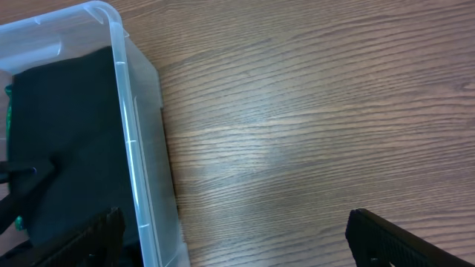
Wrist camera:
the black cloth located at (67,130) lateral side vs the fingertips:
left
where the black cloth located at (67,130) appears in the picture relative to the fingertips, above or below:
above
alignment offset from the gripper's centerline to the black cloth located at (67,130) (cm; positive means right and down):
(-22.9, 6.1)
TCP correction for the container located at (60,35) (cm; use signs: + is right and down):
(-20.6, -5.8)
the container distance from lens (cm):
27.8
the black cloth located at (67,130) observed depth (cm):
32.3
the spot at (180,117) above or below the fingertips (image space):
above
